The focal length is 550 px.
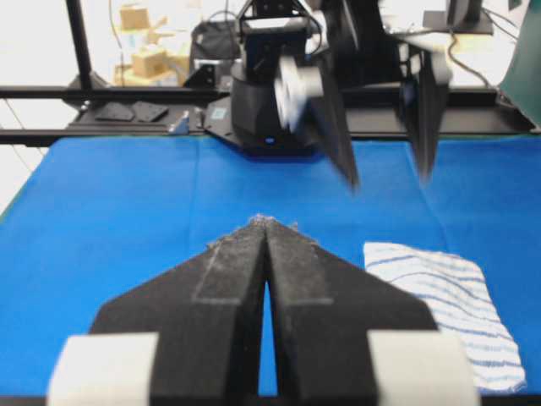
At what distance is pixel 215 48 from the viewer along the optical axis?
2408mm

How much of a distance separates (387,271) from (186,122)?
38.1cm

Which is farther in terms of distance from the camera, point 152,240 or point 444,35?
point 444,35

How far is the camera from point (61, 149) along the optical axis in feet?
2.441

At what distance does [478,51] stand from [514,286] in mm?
871

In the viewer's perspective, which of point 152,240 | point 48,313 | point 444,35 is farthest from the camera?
point 444,35

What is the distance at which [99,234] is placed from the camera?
592 mm

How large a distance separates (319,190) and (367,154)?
0.118 m

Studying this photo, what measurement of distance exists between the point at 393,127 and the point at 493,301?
38.6 cm

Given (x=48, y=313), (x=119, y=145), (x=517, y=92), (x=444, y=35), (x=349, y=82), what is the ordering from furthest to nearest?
(x=444, y=35) > (x=517, y=92) > (x=119, y=145) > (x=48, y=313) > (x=349, y=82)

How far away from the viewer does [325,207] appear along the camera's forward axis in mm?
650

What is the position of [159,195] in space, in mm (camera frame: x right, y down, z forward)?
(-130, -19, 661)

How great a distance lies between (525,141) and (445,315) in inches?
15.44

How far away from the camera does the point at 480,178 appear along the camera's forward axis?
2.293 ft

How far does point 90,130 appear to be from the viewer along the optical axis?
2.639ft

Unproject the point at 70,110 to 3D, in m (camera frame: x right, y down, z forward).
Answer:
(-0.319, -0.164, 0.891)

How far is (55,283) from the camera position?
52.5 centimetres

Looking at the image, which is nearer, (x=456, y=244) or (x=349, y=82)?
(x=349, y=82)

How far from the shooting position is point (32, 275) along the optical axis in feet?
1.751

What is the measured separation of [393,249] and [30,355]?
356 mm

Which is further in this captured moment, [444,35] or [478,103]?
[444,35]

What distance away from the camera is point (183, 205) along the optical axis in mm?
646

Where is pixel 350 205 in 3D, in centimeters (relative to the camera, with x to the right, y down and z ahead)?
(9.8, -0.7, 65.4)
